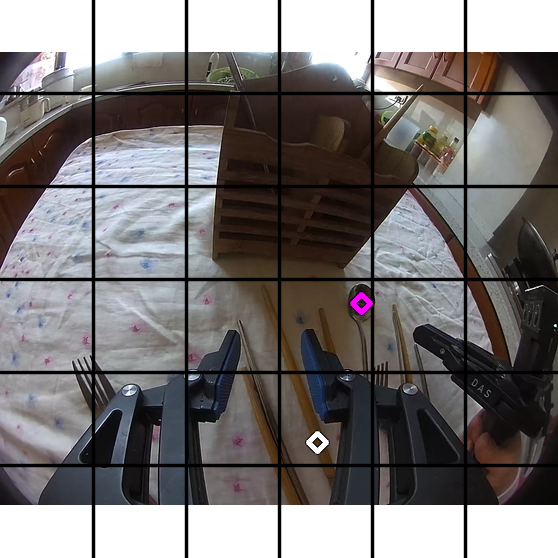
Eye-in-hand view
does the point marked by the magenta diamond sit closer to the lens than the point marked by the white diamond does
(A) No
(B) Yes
A
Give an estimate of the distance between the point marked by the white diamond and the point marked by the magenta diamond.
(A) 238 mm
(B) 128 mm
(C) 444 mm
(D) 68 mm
B
